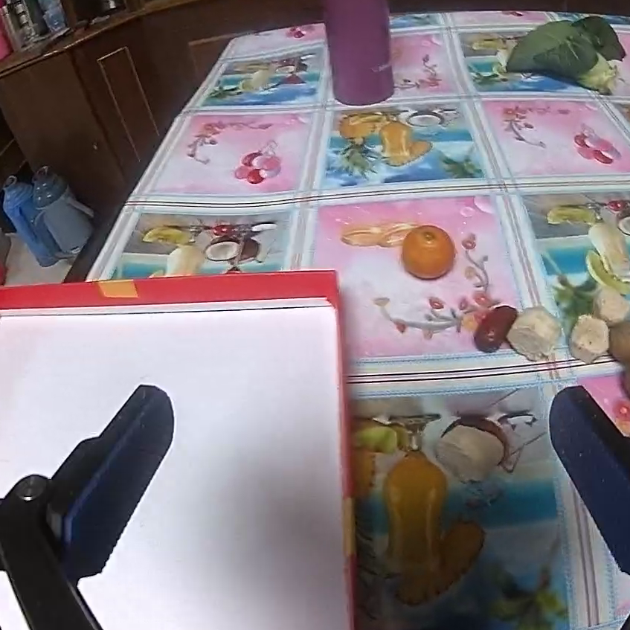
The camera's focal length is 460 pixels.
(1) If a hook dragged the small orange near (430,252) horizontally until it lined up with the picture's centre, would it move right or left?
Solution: Left.
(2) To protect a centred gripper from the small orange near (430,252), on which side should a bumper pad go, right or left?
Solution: Right.
